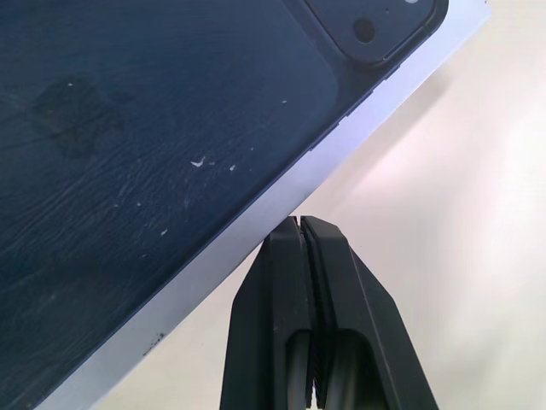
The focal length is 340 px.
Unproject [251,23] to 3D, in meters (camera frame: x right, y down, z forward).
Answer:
(-0.005, -0.050, 0.092)

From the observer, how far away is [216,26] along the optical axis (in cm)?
9.0

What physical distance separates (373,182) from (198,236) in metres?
0.09

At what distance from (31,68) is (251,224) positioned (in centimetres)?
6.4

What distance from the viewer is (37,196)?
0.260ft

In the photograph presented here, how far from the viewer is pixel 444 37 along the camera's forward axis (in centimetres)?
10.4

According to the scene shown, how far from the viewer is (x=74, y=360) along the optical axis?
0.262 feet

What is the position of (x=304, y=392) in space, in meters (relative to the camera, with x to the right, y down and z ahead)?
(0.006, 0.034, 0.060)

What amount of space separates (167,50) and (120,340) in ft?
0.24

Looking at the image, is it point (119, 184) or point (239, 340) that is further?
point (119, 184)

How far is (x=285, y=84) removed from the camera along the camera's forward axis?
0.10 m

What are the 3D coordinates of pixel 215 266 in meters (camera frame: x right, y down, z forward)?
(-0.013, 0.016, 0.085)

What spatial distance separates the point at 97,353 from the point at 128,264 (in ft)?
0.07

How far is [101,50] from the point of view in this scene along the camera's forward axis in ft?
0.27

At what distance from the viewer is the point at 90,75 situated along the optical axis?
83 mm

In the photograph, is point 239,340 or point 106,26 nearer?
point 239,340

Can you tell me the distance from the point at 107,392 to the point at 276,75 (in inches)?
3.56

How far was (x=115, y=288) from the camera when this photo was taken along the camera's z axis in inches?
3.23

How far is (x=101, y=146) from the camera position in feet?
0.27

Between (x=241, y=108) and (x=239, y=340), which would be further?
(x=241, y=108)

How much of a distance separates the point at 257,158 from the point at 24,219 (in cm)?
5.8
